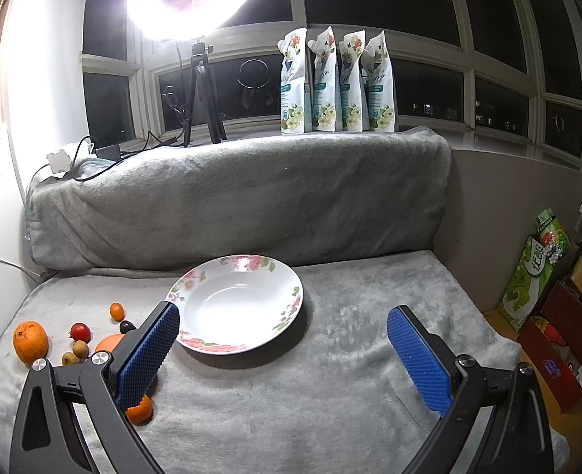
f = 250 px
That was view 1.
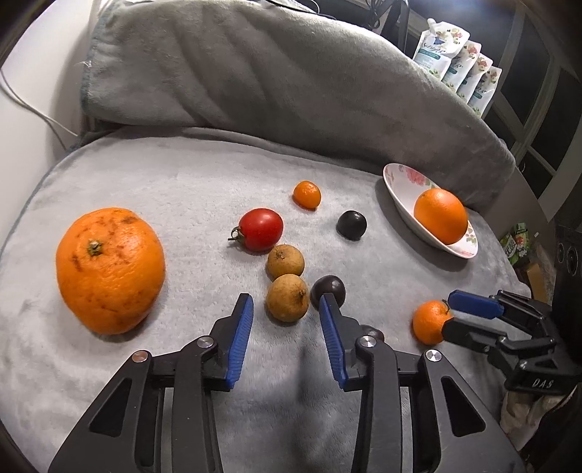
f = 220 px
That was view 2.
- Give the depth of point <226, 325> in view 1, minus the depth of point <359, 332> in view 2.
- 8.2 inches
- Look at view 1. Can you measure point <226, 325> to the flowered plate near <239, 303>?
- 1.6 inches
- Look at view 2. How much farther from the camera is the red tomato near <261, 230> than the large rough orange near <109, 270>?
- 3.0 inches
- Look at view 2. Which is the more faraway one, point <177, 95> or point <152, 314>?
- point <177, 95>
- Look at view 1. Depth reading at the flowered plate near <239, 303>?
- 12.9 inches
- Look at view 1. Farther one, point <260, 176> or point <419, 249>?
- point <419, 249>
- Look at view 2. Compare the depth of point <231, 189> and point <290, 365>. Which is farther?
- point <231, 189>
